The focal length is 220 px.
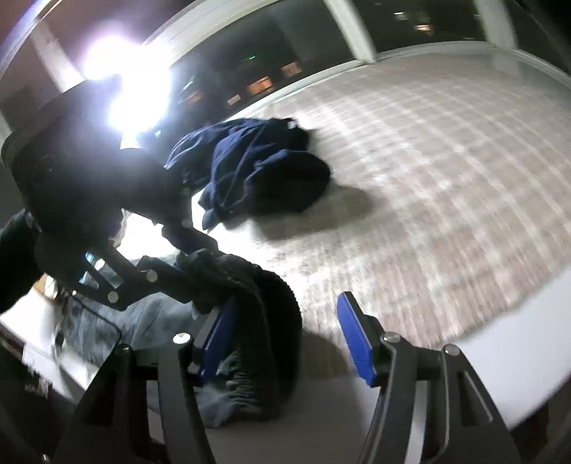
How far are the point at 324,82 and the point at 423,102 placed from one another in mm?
340

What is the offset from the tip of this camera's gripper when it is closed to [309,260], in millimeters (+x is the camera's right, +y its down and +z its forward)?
(18, -21, 40)

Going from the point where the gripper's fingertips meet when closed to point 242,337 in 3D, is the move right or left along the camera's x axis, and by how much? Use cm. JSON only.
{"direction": "left", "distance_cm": 2.4}

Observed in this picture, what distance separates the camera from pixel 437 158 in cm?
15.8

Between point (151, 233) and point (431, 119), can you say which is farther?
point (151, 233)

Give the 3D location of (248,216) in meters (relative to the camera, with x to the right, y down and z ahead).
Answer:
(-0.041, -0.026, 0.243)

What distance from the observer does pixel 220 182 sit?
234mm

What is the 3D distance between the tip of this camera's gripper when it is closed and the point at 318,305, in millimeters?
26

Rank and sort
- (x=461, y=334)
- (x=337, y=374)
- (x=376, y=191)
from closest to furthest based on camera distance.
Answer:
(x=461, y=334) < (x=337, y=374) < (x=376, y=191)

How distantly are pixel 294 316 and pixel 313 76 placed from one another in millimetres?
640

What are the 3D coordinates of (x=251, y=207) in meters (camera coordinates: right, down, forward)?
(-0.036, -0.034, 0.229)

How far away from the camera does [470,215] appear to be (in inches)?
4.51

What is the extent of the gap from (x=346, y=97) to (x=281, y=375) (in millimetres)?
430

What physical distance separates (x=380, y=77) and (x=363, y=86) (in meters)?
0.07

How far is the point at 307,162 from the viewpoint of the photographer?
0.19 m

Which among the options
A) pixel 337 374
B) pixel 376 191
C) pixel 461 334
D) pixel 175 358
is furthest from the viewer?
pixel 376 191

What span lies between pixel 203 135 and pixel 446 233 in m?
0.40

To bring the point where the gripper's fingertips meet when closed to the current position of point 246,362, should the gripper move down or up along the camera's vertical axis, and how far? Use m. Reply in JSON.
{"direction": "down", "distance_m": 0.034}

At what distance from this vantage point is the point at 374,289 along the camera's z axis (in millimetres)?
129

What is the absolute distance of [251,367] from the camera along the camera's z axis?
0.11m

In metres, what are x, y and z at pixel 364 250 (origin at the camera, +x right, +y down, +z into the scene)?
(0.057, 0.008, 0.149)

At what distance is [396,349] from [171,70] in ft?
2.48

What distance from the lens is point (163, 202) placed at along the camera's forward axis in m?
0.12

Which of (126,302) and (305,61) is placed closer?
(126,302)

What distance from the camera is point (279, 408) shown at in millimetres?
108

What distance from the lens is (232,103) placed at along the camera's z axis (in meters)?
0.56

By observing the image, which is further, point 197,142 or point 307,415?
point 197,142
